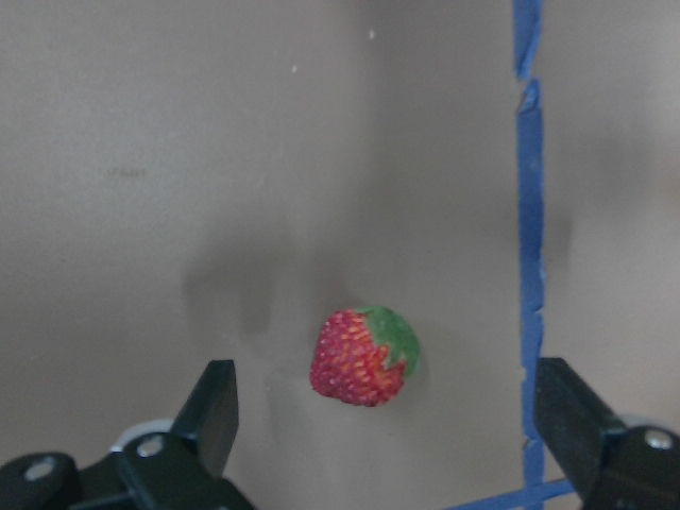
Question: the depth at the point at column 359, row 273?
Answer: 6.7in or so.

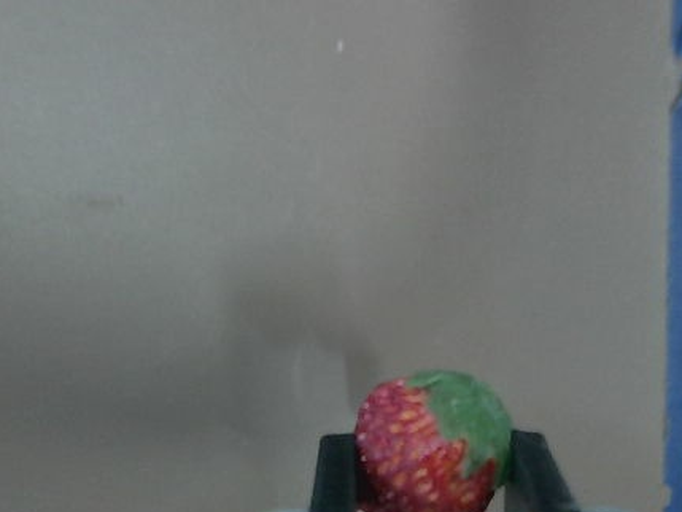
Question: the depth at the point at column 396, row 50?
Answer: 6.0in or so.

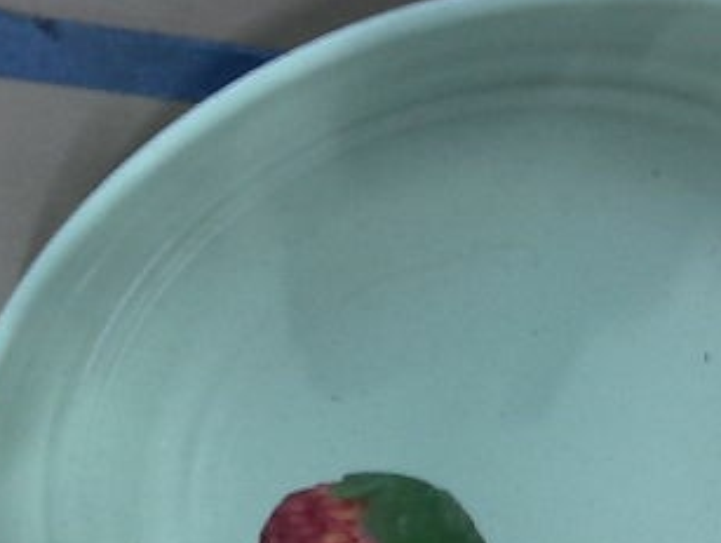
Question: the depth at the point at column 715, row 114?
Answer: 6.7in or so.

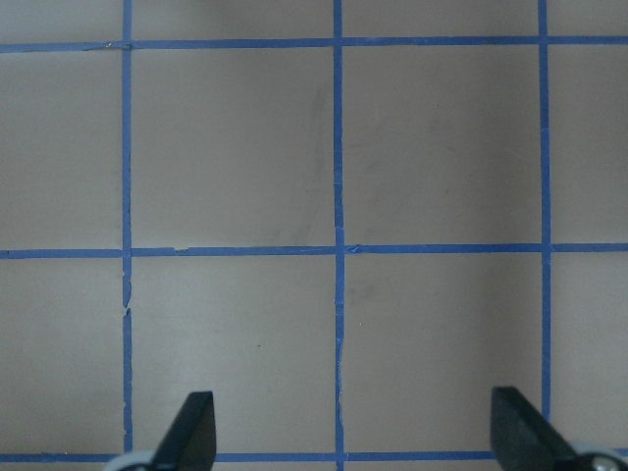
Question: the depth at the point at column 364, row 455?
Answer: 20.5in or so.

